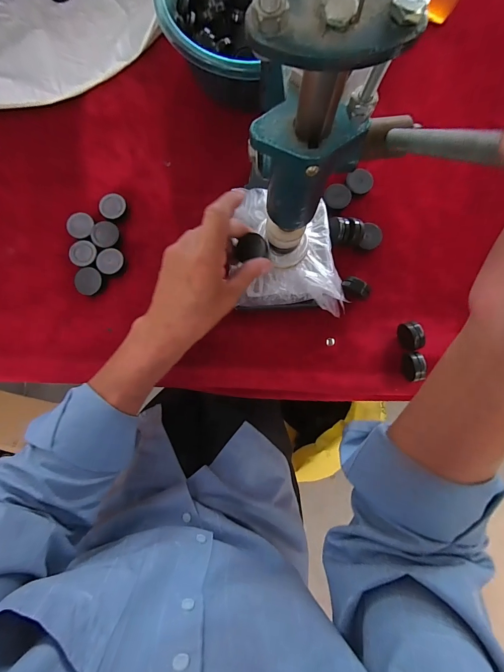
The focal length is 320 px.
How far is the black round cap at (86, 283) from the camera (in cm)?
37.7
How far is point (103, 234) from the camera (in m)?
0.383
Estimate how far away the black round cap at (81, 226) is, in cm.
38.6
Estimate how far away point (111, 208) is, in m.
0.387
